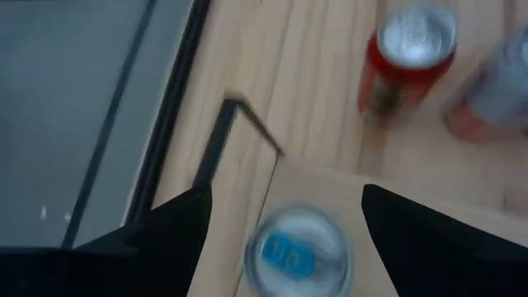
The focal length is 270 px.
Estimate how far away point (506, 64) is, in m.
0.185
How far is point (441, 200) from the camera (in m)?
0.236
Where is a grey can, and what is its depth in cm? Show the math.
Pixel: (298, 255)
Opposite edges: (245, 251), (351, 251)
Size in the image = 351 - 245 = 106 px
Actual size ~ 5.0 cm
Depth = focal length * actual size / size in the image = 270 * 5.0 / 106 = 12.7 cm
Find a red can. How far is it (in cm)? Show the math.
Pixel: (411, 46)
Opposite edges: (372, 36), (432, 85)
Size in the image = sqrt((432 - 372)**2 + (85 - 36)**2) = 77 px
Actual size ~ 6.2 cm
Depth = focal length * actual size / size in the image = 270 * 6.2 / 77 = 21.7 cm
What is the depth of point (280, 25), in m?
0.377
